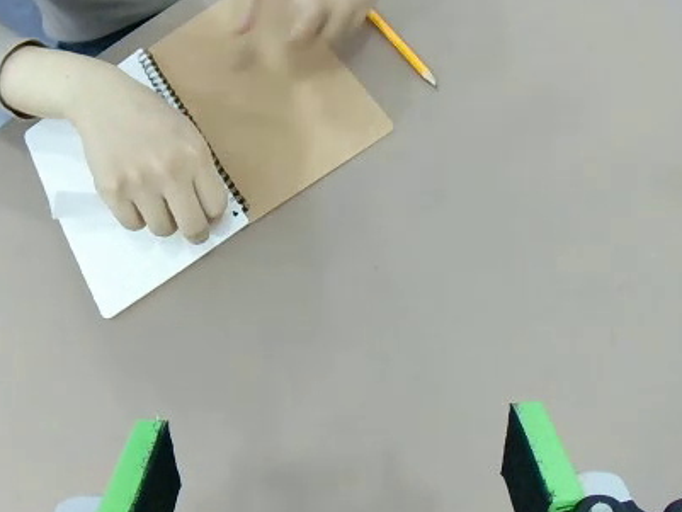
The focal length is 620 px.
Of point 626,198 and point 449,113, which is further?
point 449,113

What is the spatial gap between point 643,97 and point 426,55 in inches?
7.31

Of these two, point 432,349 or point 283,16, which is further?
point 283,16

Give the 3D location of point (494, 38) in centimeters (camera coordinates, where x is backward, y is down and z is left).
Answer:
(-48.3, -18.0, -13.1)

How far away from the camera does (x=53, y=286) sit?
479 millimetres

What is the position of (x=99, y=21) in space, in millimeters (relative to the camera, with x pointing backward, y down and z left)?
(-658, -280, 285)

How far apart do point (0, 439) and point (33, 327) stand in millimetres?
103

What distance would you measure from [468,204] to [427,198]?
3.1 cm

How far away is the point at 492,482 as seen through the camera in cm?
39.7

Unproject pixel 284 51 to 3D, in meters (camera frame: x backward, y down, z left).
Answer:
(-0.506, -0.175, 0.046)

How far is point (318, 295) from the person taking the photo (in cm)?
44.8

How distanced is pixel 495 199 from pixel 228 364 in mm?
232

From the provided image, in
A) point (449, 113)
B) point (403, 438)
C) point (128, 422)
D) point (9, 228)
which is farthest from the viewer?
point (9, 228)

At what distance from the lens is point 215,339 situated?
0.450m

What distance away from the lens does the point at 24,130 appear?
1.722 feet

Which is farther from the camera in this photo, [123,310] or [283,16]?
[283,16]

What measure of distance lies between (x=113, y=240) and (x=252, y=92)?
0.170 meters

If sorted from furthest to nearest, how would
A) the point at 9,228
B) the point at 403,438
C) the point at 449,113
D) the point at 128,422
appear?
the point at 9,228
the point at 449,113
the point at 128,422
the point at 403,438

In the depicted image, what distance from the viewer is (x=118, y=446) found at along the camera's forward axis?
1.436 ft

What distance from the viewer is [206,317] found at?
45.5cm

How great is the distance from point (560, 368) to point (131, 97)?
357 millimetres

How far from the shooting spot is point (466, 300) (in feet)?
1.418

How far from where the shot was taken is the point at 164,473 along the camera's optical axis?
12.5cm
